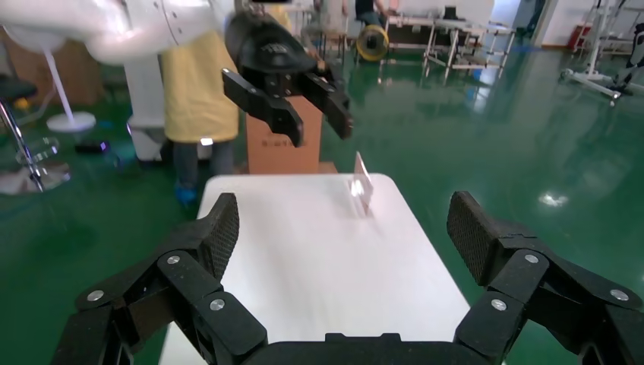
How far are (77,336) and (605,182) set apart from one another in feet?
10.21

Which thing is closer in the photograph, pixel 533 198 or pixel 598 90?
pixel 533 198

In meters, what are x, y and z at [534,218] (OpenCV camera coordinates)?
(1.303, 0.201, 2.039)

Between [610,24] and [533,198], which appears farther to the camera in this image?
[610,24]

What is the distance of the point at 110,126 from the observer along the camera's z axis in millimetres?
2887

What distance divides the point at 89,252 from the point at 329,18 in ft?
11.80

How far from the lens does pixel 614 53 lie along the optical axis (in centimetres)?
471.4

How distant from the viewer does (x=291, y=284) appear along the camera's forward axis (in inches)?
26.01

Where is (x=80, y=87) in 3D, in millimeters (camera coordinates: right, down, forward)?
(-2208, -899, 2977)

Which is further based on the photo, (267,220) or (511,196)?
(511,196)

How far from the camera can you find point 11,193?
204.8 cm

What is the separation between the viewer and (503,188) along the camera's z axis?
230.8cm

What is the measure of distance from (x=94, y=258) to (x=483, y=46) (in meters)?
5.38

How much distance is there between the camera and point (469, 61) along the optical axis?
4656 millimetres

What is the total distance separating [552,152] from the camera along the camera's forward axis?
8.997ft

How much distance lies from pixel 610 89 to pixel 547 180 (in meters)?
2.82

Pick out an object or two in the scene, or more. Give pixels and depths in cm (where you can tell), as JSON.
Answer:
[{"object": "white table", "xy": [304, 252], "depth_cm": 73.2}, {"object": "small flat brown box", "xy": [364, 185], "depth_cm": 85.5}, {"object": "yellow apron", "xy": [197, 99]}]

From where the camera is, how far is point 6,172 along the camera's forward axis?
7.036 feet
